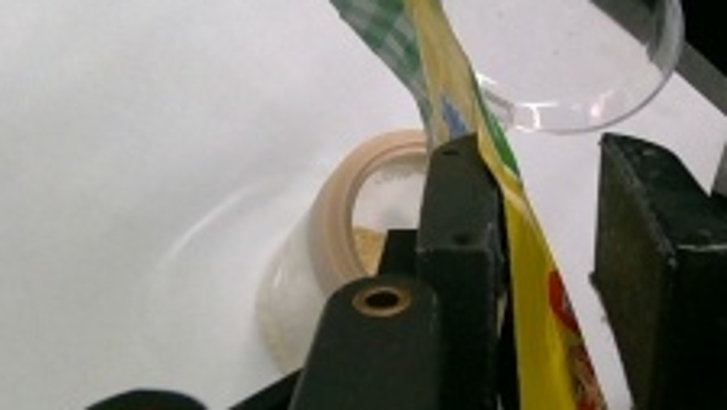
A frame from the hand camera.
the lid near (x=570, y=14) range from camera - 22.3 cm.
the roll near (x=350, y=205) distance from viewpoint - 22.7 cm.
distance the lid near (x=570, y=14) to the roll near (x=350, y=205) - 9.6 cm.
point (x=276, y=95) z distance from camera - 34.6 cm.
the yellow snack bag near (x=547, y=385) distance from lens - 8.2 cm.
